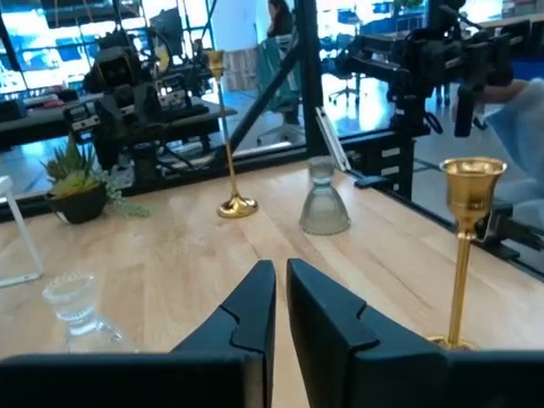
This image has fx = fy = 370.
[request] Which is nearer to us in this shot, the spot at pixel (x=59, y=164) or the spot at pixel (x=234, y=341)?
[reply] The spot at pixel (x=234, y=341).
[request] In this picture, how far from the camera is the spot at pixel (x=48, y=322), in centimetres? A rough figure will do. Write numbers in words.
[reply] Thirty-seven centimetres.
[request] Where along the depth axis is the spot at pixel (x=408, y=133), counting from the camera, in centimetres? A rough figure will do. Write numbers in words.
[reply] Eighty-six centimetres.
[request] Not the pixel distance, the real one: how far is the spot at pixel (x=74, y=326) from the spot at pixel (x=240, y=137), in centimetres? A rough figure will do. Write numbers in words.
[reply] Fifty-four centimetres.
